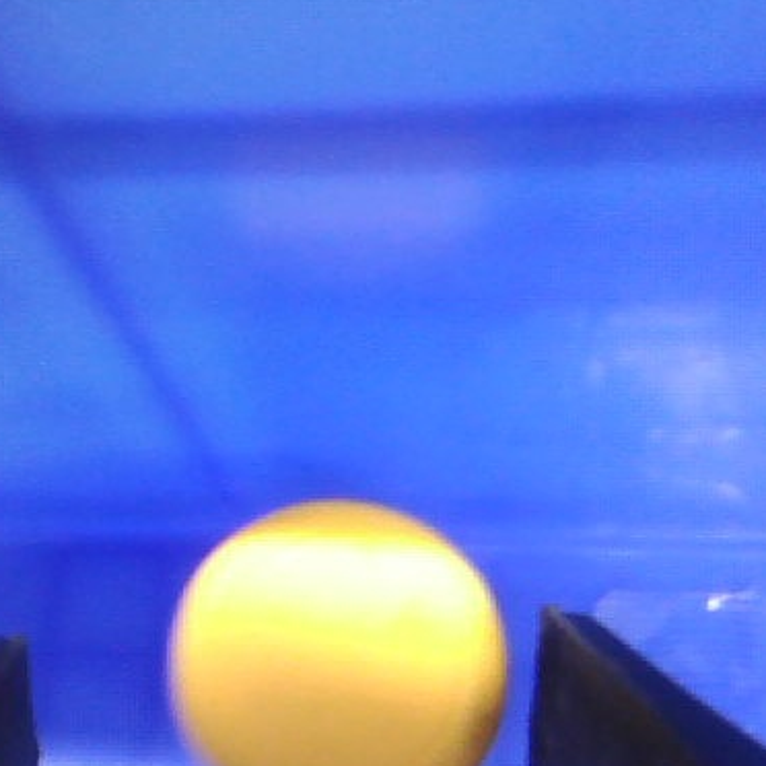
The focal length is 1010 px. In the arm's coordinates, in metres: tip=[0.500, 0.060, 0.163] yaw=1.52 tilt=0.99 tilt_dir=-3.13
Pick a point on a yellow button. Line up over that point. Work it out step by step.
Yellow button: pixel (338, 651)
Spot straight below the gripper: (289, 708)
Offset right in the picture ≈ 0.007 m
Offset up in the picture ≈ 0.005 m
Picture right, in the arm's axes = (cos(yaw), sin(yaw)) = (cos(1.52), sin(1.52)) = (0.051, 0.999)
Picture up, in the arm's axes = (-sin(yaw), cos(yaw)) = (-0.999, 0.051)
Move = offset right × picture right + offset up × picture up = 0.007 × (0.051, 0.999) + 0.005 × (-0.999, 0.051) = (-0.005, 0.007) m
Goal = tip + move = (0.500, 0.060) + (-0.005, 0.007) = (0.495, 0.067) m
Distance to move = √((-0.005)² + 0.007²) = 0.009 m
Lined up to begin with (within 0.02 m)? 0.009 < 0.02, so yes
